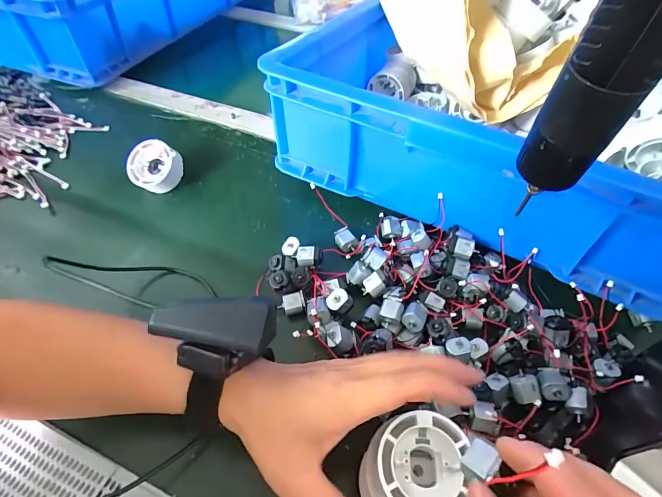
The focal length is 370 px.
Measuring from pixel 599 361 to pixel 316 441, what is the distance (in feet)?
0.81

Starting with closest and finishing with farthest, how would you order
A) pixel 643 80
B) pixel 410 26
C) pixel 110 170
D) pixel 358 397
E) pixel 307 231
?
pixel 643 80, pixel 358 397, pixel 307 231, pixel 110 170, pixel 410 26

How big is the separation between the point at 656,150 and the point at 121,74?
2.295 ft

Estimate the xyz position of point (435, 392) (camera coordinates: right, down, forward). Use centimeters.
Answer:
(5.5, 7.6, 19.8)

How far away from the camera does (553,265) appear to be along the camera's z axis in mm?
335

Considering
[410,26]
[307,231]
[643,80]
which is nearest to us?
[643,80]

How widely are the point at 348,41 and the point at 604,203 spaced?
316 millimetres

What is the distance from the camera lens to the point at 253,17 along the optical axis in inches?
31.08

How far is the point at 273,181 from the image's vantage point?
17.56 inches

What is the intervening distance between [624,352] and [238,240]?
368 millimetres

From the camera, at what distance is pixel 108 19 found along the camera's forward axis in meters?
0.55

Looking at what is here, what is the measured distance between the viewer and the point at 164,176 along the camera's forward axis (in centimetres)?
42.3

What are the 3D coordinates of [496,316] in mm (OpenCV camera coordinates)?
(146, 60, 325)

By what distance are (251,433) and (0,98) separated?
1.942 ft

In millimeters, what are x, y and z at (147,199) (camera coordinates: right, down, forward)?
(-210, -57, 439)

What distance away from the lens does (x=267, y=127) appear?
503 mm

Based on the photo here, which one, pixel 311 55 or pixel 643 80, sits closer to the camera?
pixel 643 80

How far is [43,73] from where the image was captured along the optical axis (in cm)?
57.1

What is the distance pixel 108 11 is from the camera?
545mm

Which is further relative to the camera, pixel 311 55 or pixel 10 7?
pixel 10 7

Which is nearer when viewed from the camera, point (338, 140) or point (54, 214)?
point (338, 140)

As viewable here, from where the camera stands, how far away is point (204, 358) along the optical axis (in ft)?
0.71

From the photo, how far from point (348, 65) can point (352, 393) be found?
1.309ft
